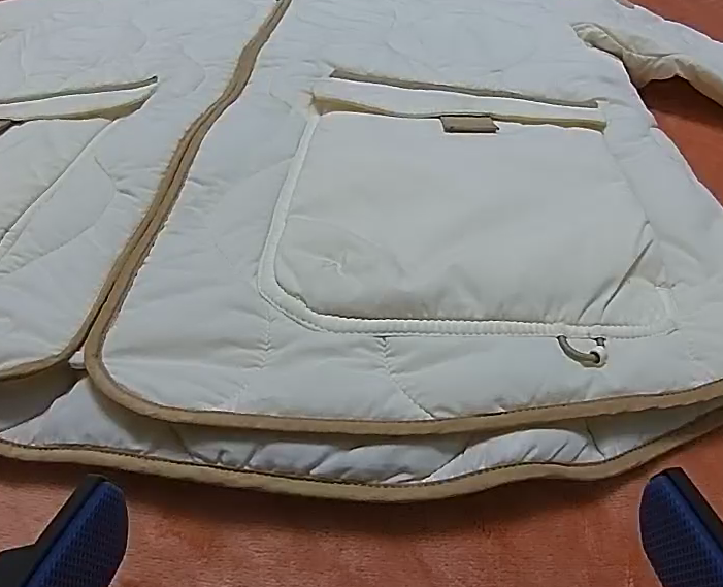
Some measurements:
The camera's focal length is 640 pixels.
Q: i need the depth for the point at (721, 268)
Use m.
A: ~0.225 metres
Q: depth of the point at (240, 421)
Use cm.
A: ~17.3 centimetres
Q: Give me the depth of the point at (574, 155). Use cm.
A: ~28.0 centimetres
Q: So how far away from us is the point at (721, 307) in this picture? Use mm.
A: ~209 millimetres
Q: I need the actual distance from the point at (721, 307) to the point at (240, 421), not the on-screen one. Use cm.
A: ~17.2 centimetres
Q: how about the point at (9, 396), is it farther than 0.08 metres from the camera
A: Yep
